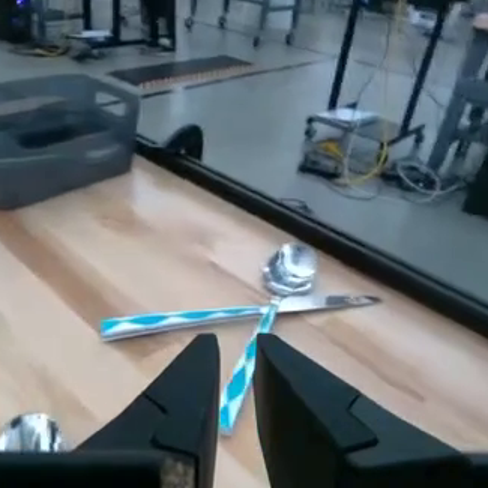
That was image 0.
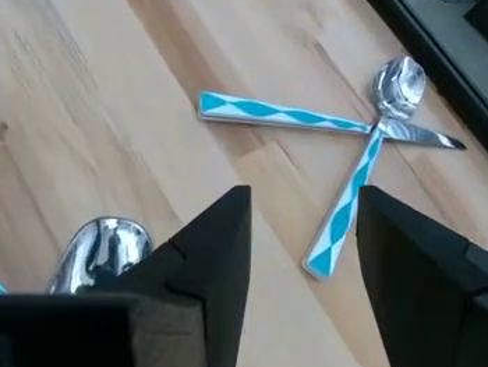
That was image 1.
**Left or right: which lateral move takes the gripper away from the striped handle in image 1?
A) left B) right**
A

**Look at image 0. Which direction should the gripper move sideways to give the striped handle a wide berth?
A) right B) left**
A

